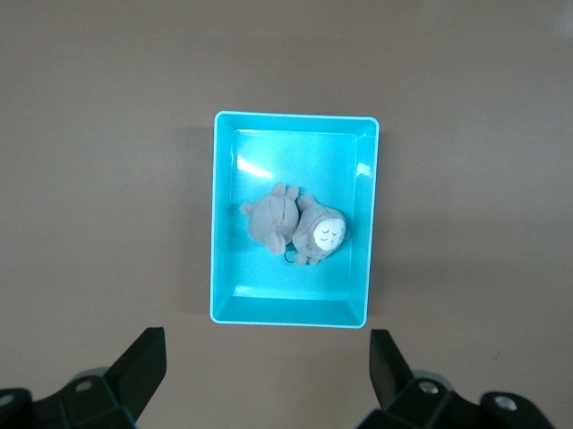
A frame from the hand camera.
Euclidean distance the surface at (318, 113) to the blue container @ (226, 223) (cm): 25.0
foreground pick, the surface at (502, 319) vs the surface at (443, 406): surface at (443, 406)
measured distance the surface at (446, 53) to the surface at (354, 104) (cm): 18.2
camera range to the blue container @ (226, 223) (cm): 59.4
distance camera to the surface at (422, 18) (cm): 59.0
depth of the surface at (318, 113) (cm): 60.4
